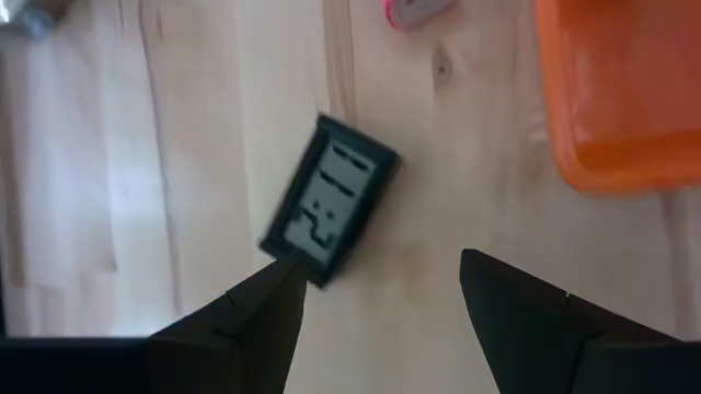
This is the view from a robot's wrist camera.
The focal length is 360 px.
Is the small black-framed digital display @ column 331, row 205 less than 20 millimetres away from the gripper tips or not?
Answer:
No
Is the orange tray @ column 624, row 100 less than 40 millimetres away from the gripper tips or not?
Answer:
No
